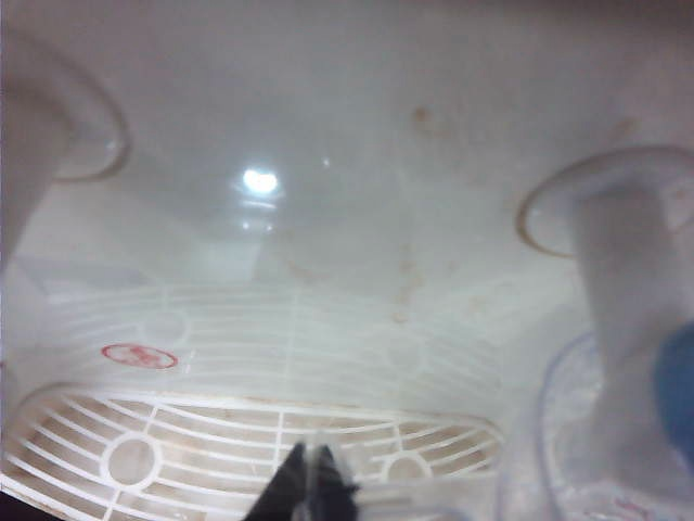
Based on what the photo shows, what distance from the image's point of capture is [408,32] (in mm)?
64

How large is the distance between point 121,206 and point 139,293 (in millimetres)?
40

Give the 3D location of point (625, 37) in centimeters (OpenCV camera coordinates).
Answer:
(3.5, -2.9, 6.4)

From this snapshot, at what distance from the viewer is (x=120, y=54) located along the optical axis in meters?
0.069

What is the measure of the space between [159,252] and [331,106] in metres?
0.060

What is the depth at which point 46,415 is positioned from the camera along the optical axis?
0.210m

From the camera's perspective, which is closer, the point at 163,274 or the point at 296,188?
the point at 296,188

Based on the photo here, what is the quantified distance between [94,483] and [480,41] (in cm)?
22.1

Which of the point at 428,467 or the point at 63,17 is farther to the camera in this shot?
the point at 428,467

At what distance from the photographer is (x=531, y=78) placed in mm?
69

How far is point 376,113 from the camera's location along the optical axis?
2.97 inches

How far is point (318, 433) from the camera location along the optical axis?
0.224m

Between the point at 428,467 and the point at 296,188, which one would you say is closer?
the point at 296,188

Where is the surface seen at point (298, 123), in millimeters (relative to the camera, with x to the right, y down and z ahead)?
(-9, -22, 78)

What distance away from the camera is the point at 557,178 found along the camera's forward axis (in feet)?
0.282

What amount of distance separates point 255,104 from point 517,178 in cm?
4.6

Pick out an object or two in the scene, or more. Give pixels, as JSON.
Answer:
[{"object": "mug", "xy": [586, 456]}]

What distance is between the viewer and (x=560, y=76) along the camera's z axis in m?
0.069
